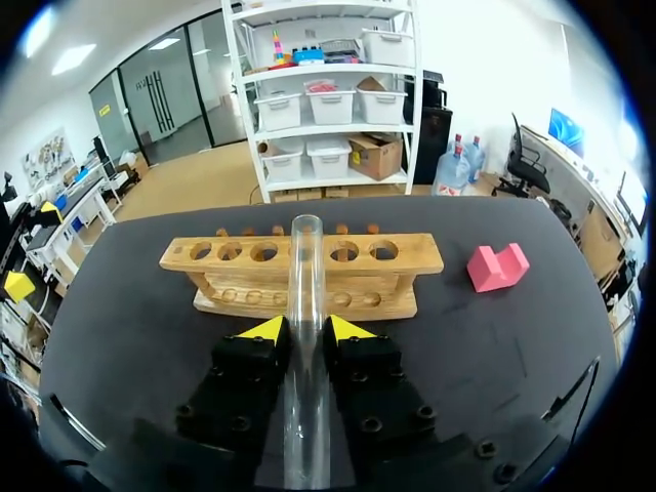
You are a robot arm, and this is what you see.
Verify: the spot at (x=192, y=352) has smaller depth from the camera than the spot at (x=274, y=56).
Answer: Yes.
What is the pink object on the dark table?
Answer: It is a small block with a notch cut into its top.
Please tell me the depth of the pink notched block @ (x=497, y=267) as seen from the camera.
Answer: 178mm.
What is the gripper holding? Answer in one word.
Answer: Tube
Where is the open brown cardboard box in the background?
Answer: The cardboard box is on the bottom shelf of the white shelving unit.
